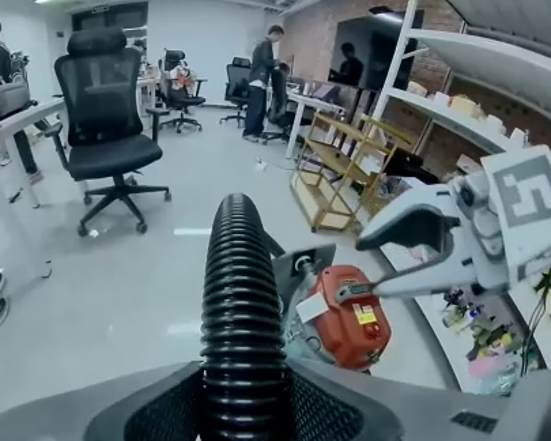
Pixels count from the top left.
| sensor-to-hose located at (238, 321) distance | 3.4 inches |
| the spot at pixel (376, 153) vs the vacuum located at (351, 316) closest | the vacuum located at (351, 316) |
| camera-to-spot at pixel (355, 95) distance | 80.5 inches |
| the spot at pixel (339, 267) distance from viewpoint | 23.6 inches |
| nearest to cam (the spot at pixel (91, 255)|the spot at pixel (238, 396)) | the spot at pixel (238, 396) |
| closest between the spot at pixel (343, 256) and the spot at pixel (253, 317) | the spot at pixel (253, 317) |
